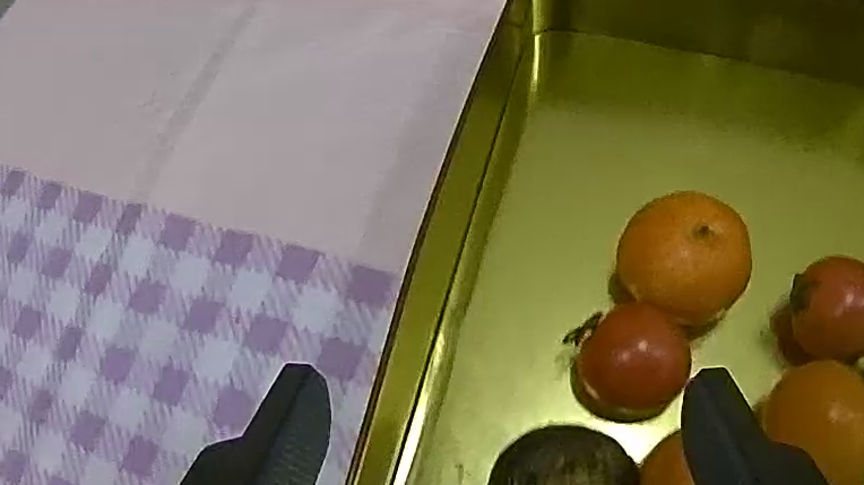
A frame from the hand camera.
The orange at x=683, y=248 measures 39mm across.
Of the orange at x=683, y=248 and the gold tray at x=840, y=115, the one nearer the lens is the orange.
